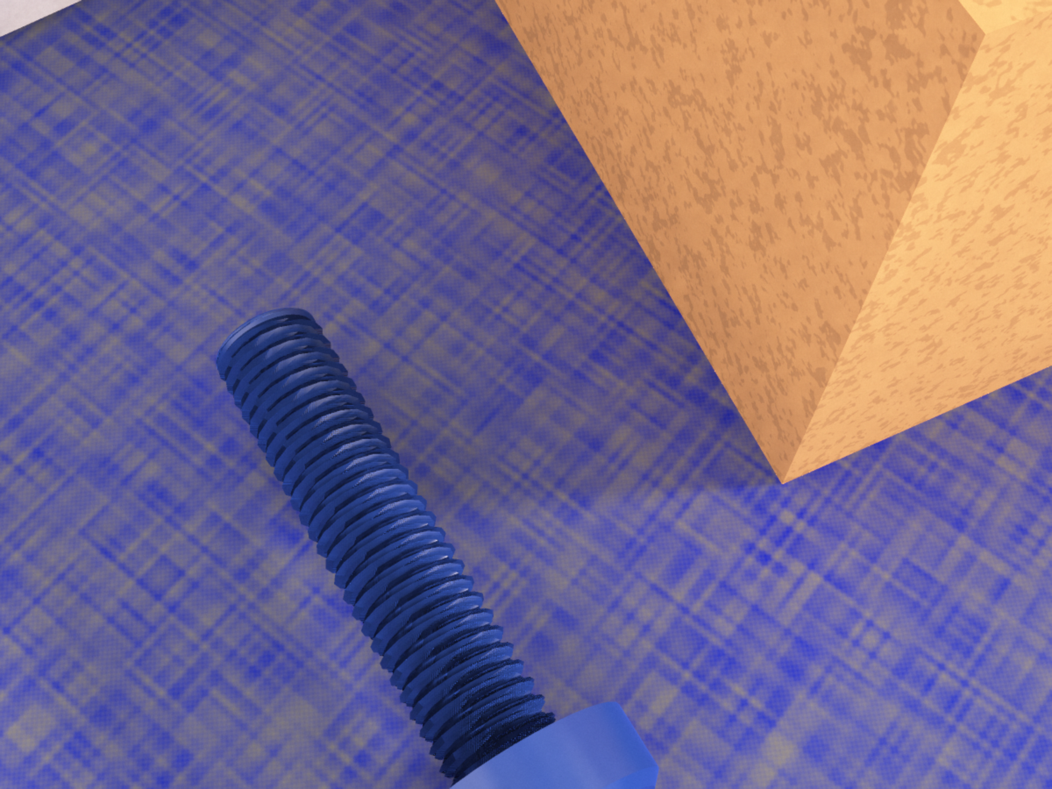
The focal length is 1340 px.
The depth gap between the spot at pixel <984, 81> and the farther bolt near <411, 576> is 61 mm.
As the crow flies, the spot at pixel <984, 81> to the bolt near <411, 576> is 112 mm.
The distance from the camera to the spot at pixel <224, 326> comes out to 262 mm.
The spot at pixel <888, 697> and the spot at pixel <213, 433> sit about 130 mm from each other.
From the lens, the spot at pixel <788, 453> is about 239 mm away.
Relative to the camera, the spot at pixel <263, 334> sits at a depth of 228 mm.
Measured from the camera, the spot at pixel <268, 166> is 279 mm away.
The z-distance from the camera to the spot at pixel <213, 433> is 251 mm.
